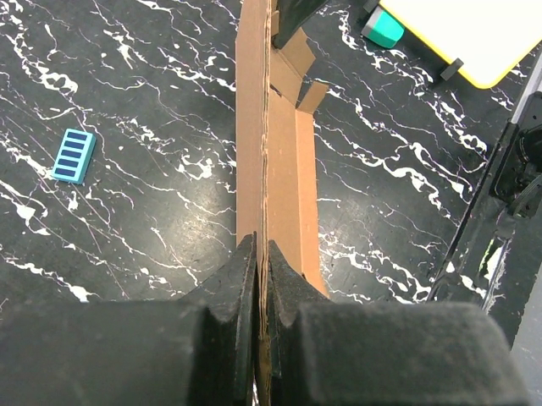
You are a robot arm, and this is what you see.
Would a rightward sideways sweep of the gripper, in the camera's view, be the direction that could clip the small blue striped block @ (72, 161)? no
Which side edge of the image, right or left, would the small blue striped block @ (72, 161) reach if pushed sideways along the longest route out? right
